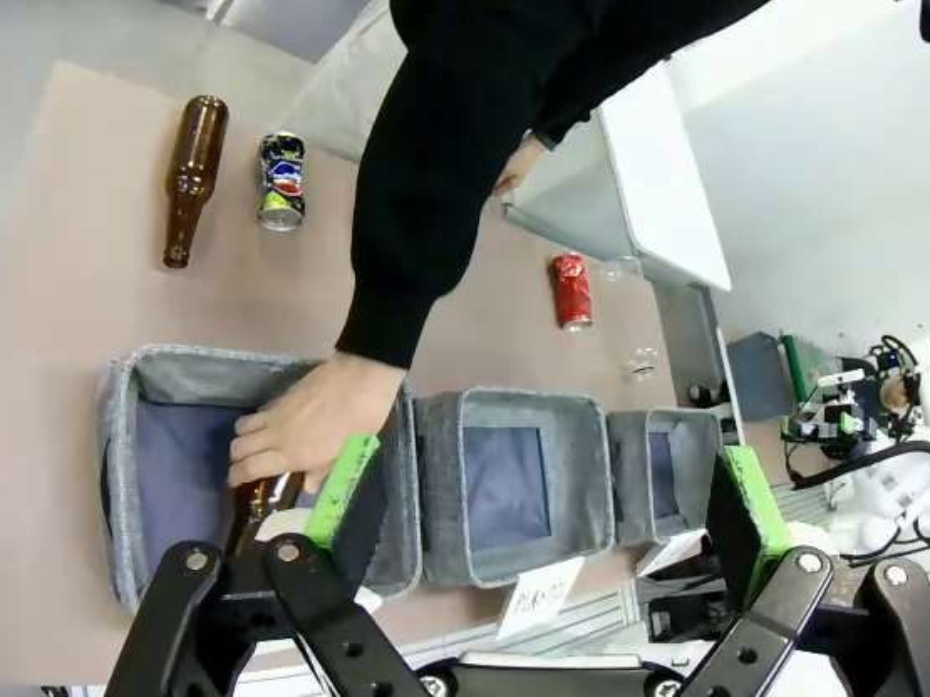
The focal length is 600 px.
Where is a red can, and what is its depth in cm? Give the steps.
Position in the image: (572, 290)
Endpoints: (565, 255), (576, 328)
Size in pixels = sqrt((576 - 565)^2 + (328 - 255)^2) = 74 px
True size ≈ 11.9 cm
Distance from the camera = focal length * true size / size in pixels = 600 * 11.9 / 74 = 96.5 cm
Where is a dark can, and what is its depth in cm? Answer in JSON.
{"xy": [279, 183], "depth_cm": 60.4}
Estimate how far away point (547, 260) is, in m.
1.00
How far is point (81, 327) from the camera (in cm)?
45.1
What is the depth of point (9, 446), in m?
0.37
